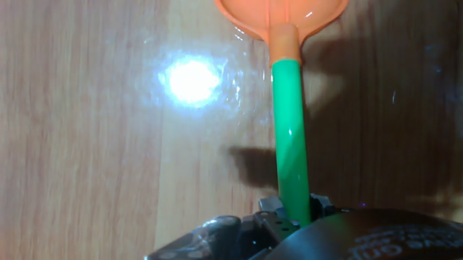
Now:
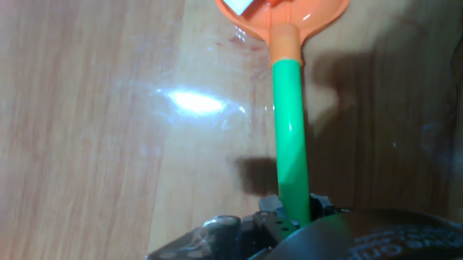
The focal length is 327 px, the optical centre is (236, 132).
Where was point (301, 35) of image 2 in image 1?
moved
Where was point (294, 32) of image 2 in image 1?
moved
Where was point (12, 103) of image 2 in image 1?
[5, 65]
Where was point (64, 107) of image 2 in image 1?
[59, 64]
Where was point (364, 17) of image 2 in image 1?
out of view
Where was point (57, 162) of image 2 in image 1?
[58, 123]
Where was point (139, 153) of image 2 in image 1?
[141, 105]
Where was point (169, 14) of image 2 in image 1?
out of view
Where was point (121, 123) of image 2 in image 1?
[119, 76]
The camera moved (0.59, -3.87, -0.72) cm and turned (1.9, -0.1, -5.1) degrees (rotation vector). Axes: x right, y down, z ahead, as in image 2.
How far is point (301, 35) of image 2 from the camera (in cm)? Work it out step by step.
Match in image 1: it moved, so can't triangulate
Estimated depth ≈ 22.4 cm
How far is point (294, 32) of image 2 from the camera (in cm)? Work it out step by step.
Match in image 1: it moved, so can't triangulate
Estimated depth ≈ 21.7 cm
